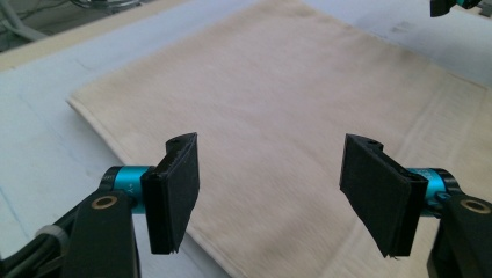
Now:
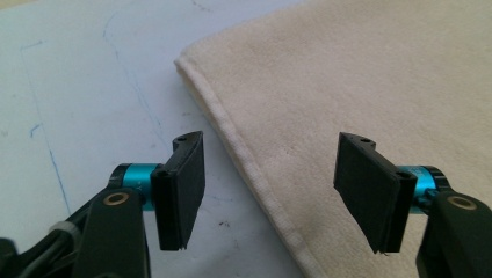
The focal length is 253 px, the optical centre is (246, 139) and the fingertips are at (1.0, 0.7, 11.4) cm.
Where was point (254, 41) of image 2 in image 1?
[115, 80]
